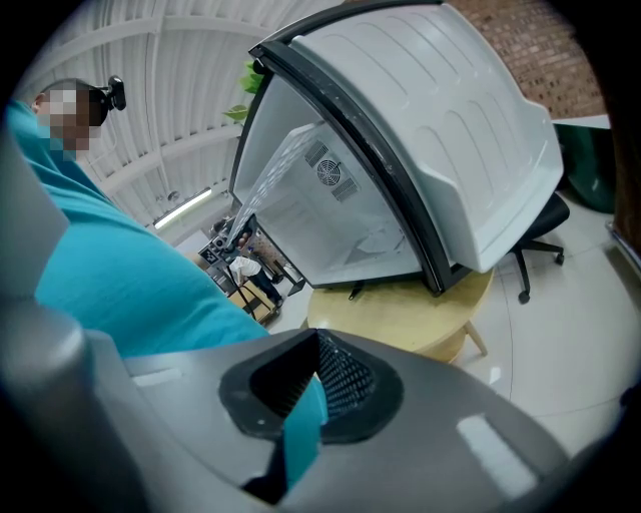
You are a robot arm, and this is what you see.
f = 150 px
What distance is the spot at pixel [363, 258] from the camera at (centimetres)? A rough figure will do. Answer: About 41 cm.
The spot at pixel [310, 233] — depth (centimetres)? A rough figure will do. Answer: It's about 55 cm away.
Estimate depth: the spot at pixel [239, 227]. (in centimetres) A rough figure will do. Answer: It's 36 cm away.
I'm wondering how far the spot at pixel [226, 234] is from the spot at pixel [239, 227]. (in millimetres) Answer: Just about 52 mm.
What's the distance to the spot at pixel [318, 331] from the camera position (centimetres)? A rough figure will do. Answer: About 10 cm from the camera.
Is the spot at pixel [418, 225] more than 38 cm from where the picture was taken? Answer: no
